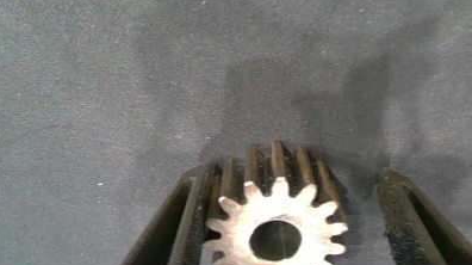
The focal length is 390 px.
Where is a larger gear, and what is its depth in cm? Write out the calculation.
Location: (298, 242)
Edges: (210, 210), (346, 226)
Apparent span = sqrt((346 - 210)^2 + (226 - 210)^2) = 137 px
True span ≈ 4.1 cm
Depth = focal length * true span / apparent span = 390 * 4.1 / 137 = 11.7 cm
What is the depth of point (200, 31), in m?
0.107
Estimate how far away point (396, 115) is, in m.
0.121
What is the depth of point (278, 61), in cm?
11.2
